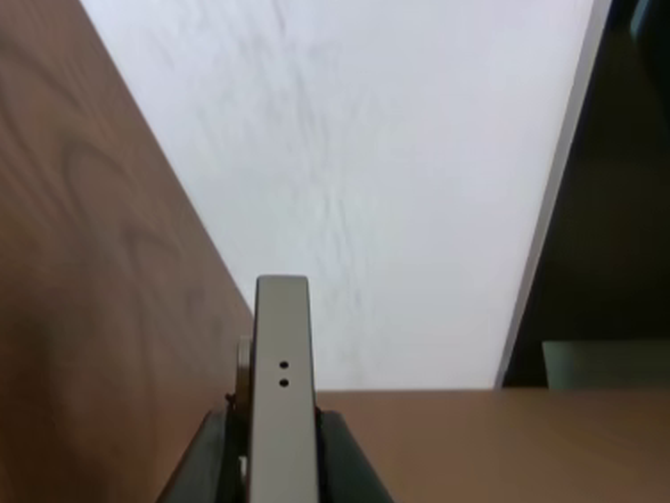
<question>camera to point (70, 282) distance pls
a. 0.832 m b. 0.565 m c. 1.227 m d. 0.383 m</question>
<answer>d. 0.383 m</answer>
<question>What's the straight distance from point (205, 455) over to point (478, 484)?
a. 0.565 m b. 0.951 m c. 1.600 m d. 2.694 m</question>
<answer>b. 0.951 m</answer>
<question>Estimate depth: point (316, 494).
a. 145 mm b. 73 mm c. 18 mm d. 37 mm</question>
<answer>b. 73 mm</answer>
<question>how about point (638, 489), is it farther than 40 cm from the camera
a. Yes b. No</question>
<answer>a. Yes</answer>
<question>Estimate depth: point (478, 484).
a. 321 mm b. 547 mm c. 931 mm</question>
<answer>c. 931 mm</answer>
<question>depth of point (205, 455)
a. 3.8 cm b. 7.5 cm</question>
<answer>b. 7.5 cm</answer>
